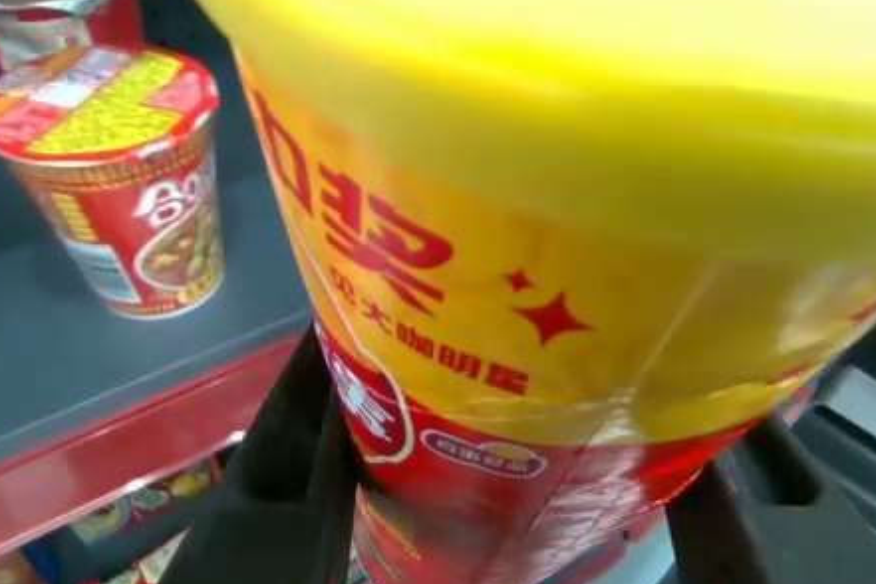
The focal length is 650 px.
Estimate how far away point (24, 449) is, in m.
0.28
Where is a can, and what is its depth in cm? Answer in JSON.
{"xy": [94, 116], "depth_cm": 25.3}
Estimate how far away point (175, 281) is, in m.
0.30
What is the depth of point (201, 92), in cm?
26.9
